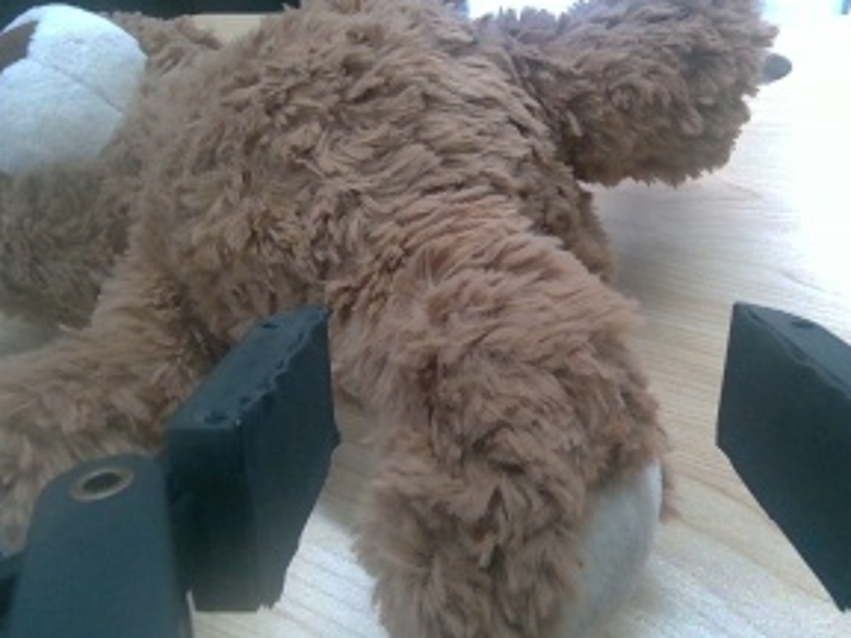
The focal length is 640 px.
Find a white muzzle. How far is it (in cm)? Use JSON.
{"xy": [54, 81], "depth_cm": 22.1}
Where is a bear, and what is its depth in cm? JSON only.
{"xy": [409, 208], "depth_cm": 17.1}
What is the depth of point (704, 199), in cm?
28.2
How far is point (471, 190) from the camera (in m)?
0.17
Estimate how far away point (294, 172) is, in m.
0.18
